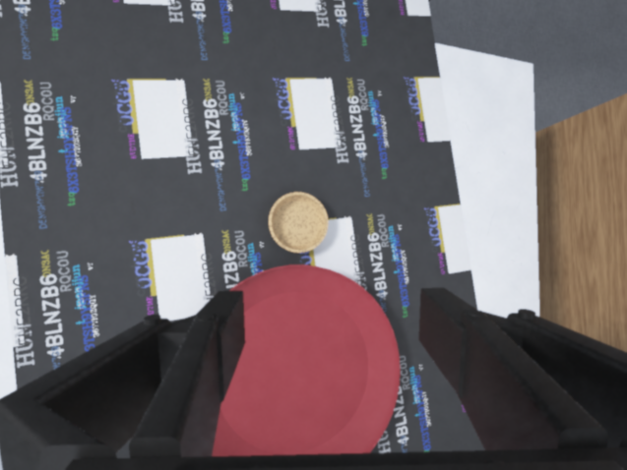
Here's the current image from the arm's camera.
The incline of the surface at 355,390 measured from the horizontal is 0 degrees.
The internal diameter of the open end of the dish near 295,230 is 2.1 in.
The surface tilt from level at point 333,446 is 25 degrees.
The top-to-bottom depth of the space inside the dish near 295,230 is 0.5 in.
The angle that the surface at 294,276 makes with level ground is 31 degrees.
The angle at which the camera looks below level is 74 degrees.
